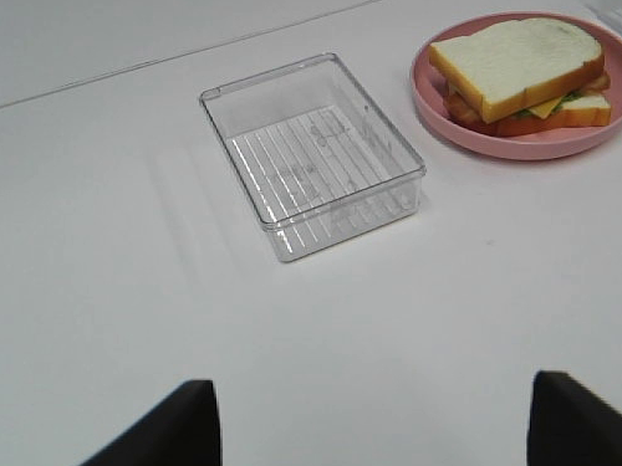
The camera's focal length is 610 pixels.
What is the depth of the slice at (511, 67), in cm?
53.7
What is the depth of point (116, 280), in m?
0.475
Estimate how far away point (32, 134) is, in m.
0.604
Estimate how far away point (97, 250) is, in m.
0.497
